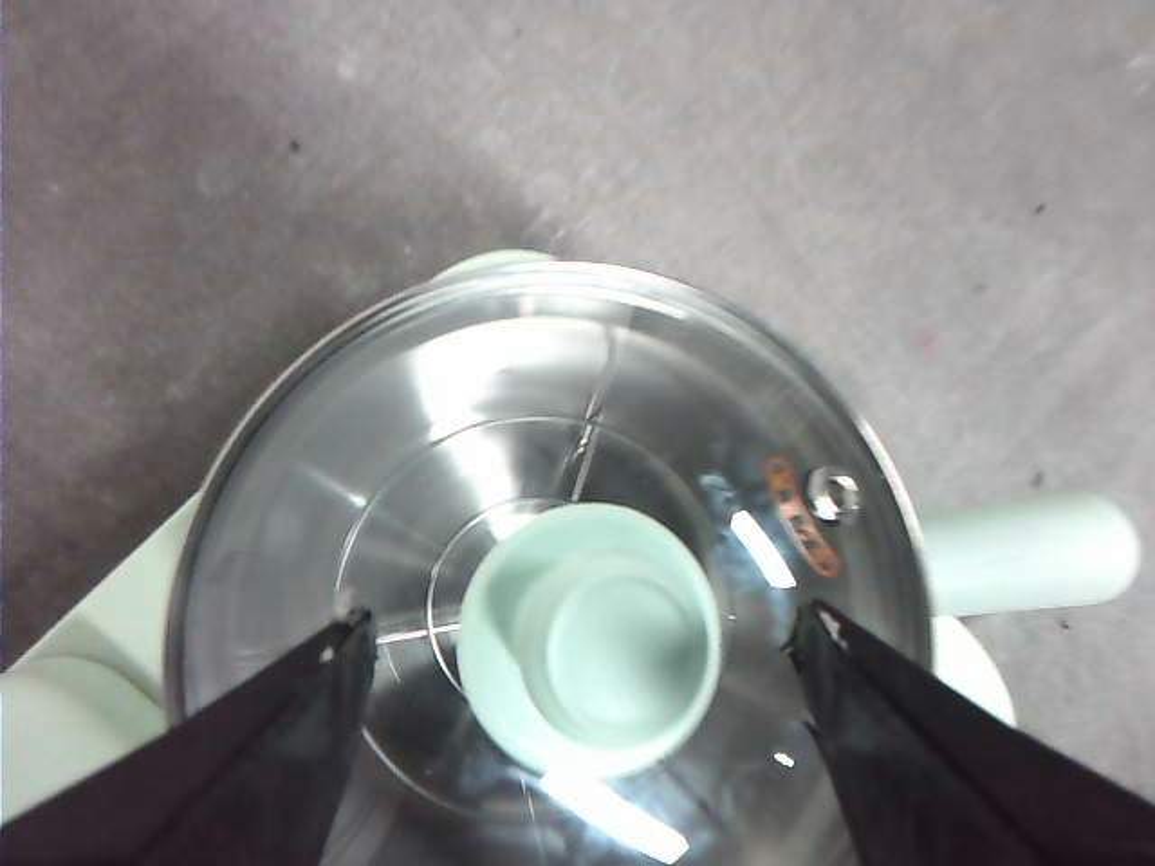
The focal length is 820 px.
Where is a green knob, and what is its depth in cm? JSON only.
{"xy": [596, 635], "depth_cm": 12.8}
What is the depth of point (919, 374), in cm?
35.2
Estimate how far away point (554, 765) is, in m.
0.146
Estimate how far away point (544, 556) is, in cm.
14.4
